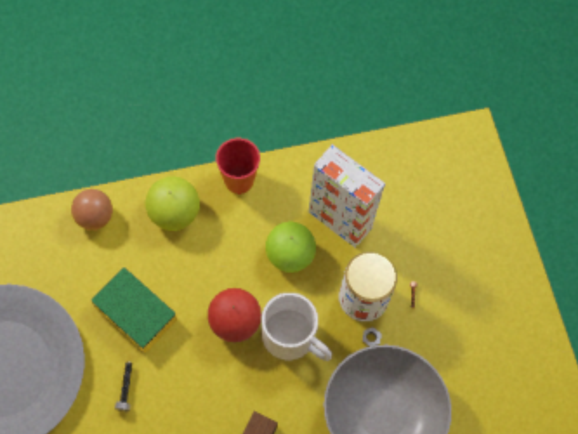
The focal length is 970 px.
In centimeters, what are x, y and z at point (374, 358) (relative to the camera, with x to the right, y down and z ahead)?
(12.2, 20.4, 140.6)

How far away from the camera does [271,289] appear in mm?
1471

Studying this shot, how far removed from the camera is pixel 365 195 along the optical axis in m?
1.34

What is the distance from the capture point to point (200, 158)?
2336 mm

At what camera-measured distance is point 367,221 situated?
1424 mm

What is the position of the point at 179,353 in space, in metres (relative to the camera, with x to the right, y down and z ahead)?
(-0.162, 0.202, 1.430)

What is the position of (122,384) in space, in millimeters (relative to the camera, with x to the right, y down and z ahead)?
(-242, 243, 1396)

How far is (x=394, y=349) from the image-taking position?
139.1 cm

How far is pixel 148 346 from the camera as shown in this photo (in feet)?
4.64

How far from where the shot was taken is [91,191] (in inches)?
57.42

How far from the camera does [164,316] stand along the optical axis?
4.637 feet

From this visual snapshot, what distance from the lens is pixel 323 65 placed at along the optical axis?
2.44 m
